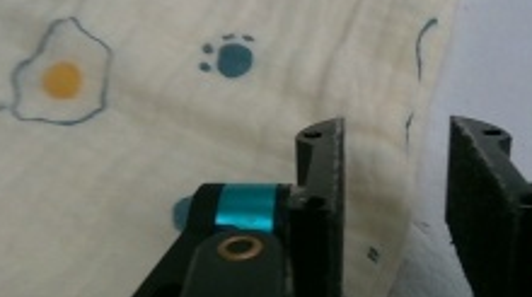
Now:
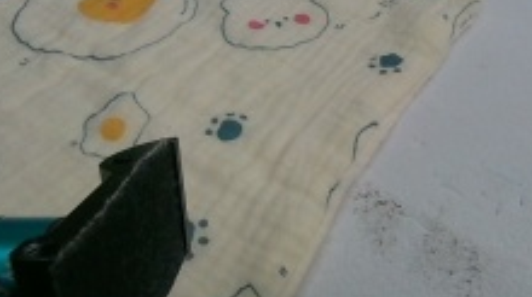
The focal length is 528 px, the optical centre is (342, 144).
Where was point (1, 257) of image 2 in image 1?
on the gripper
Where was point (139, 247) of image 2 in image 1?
on the gripper
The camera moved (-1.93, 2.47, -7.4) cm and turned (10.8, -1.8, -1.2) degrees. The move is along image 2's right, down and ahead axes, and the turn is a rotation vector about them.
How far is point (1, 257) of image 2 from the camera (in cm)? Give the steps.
Match in image 1: it moves with the camera, so can't triangulate
Depth ≈ 7.1 cm
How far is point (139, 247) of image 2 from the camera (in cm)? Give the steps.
Match in image 1: it moves with the camera, so can't triangulate
Depth ≈ 8.2 cm
